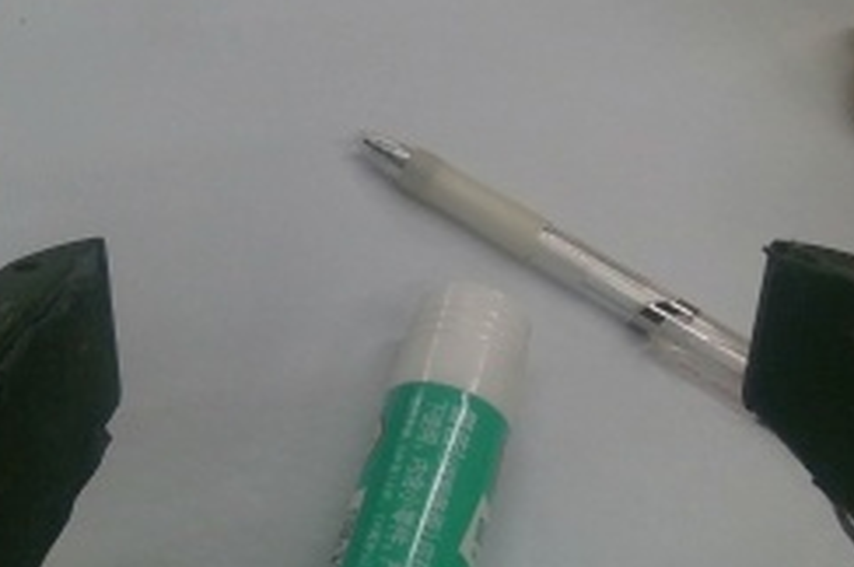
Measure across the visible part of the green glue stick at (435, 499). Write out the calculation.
Actual span ≈ 2.3 cm
Edges: (363, 476), (486, 516)
Span in the image = sqrt((486 - 363)^2 + (516 - 476)^2) = 129 px
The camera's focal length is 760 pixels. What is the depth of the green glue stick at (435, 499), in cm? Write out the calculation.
Depth = focal length * actual span / span in the image = 760 * 2.3 / 129 = 13.6 cm
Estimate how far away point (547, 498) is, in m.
0.160
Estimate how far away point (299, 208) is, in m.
0.190
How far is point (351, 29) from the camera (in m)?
0.231
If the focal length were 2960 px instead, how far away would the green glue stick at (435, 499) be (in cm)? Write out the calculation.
Depth = focal length * actual span / span in the image = 2960 * 2.3 / 129 = 52.8 cm
